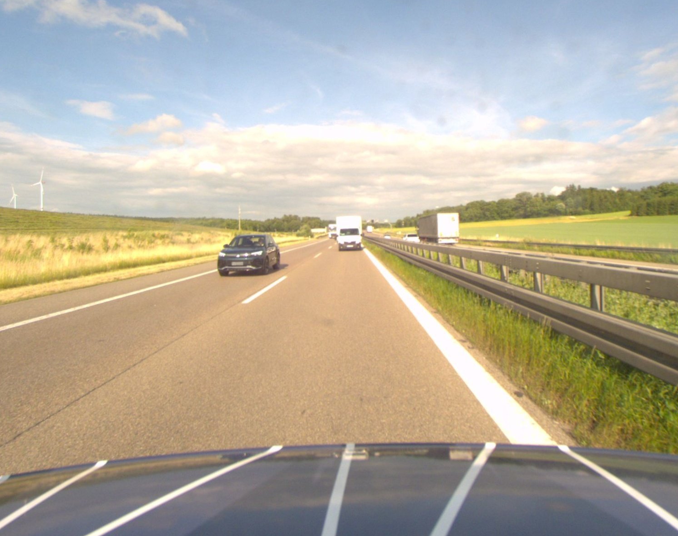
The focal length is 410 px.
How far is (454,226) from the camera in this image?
46.8 metres

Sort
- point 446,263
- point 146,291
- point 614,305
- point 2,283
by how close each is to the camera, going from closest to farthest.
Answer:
point 614,305
point 446,263
point 146,291
point 2,283

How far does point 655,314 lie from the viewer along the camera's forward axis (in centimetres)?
314

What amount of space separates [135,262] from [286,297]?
16493 millimetres

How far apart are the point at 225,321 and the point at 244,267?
24.7ft

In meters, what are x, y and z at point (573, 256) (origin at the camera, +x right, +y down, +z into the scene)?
(15.57, -0.80, 26.96)

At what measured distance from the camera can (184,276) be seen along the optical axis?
18628mm

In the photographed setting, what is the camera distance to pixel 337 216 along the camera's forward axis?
3820 centimetres

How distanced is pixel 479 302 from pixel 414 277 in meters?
5.66

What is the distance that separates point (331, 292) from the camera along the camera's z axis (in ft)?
38.6

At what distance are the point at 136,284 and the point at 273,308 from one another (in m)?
9.01

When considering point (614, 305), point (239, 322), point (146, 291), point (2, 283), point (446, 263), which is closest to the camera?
point (614, 305)

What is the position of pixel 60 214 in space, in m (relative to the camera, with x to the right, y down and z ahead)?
(-52.87, -10.37, 80.23)

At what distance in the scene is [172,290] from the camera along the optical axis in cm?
1359

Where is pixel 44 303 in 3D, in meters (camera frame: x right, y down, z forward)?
(-8.33, 0.96, 12.16)

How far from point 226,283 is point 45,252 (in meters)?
23.4

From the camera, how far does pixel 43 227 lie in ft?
182

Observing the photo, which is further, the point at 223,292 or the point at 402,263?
the point at 402,263

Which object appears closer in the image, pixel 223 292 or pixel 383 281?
pixel 223 292

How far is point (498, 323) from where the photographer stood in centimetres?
606

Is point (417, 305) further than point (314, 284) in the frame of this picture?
No

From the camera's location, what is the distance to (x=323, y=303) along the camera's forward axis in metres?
10.0

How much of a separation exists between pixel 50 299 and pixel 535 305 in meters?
13.6
